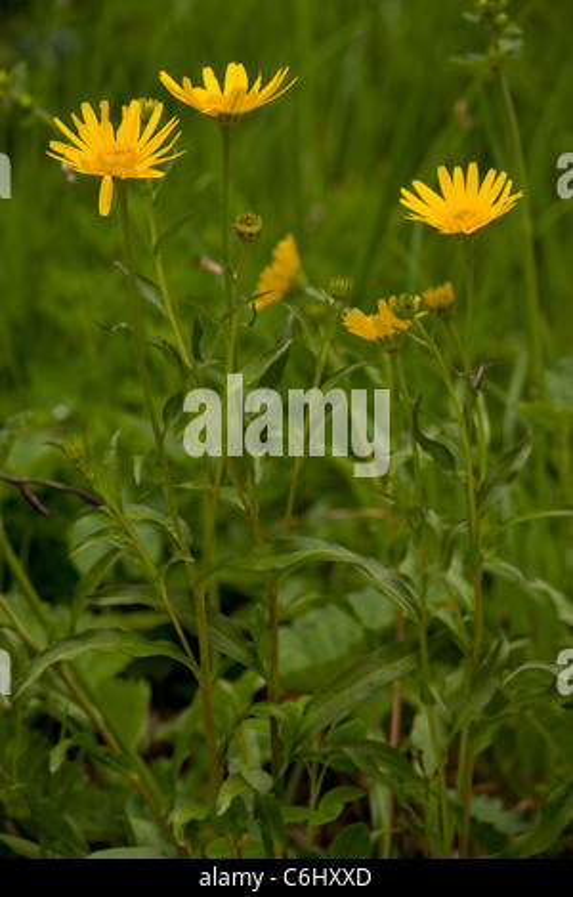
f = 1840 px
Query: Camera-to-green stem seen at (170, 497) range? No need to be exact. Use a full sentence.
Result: The camera is separated from the green stem seen at (170, 497) by 68 centimetres.
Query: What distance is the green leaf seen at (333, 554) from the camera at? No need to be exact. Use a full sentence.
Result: From the look of it, the green leaf seen at (333, 554) is 68 centimetres from the camera.
